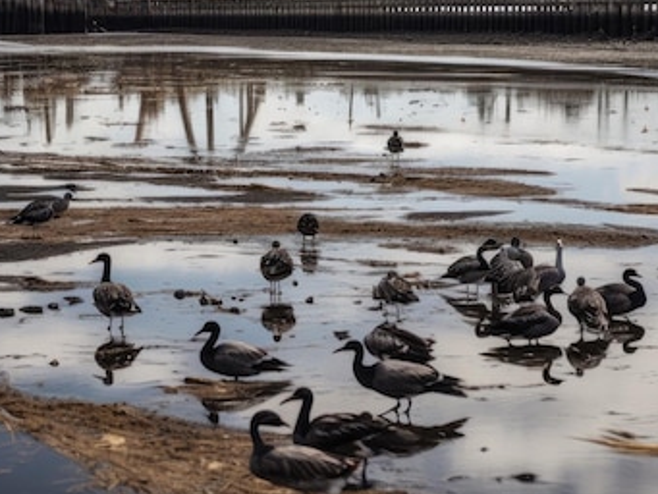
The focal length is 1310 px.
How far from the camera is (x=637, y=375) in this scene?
11.3 meters

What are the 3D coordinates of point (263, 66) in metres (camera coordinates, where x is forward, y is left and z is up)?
(63.45, 3.14, 8.66)

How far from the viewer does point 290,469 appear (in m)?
8.12

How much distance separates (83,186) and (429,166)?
6950mm

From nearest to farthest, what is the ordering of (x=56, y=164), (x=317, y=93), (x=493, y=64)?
(x=56, y=164) < (x=317, y=93) < (x=493, y=64)

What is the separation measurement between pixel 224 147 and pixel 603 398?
19470 millimetres

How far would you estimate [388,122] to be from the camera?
35102mm

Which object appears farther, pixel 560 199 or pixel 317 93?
pixel 317 93

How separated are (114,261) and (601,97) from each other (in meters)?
29.2

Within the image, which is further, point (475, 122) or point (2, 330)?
point (475, 122)

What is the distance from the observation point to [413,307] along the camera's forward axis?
13.7m

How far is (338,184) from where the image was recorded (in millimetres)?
23517

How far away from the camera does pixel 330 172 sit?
82.3ft

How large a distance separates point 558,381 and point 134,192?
12588 millimetres

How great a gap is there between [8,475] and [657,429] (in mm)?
4654

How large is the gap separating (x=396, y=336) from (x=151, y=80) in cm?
4295

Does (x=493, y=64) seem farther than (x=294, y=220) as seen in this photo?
Yes

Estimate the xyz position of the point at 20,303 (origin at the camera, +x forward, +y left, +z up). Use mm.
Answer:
(14018, 3250, -601)

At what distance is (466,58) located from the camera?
234 feet

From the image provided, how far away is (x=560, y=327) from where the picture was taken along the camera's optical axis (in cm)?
1315

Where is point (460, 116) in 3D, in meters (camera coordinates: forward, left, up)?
(36.67, -3.67, 3.64)

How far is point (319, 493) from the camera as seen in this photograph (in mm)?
8282

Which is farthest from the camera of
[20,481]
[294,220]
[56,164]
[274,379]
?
[56,164]
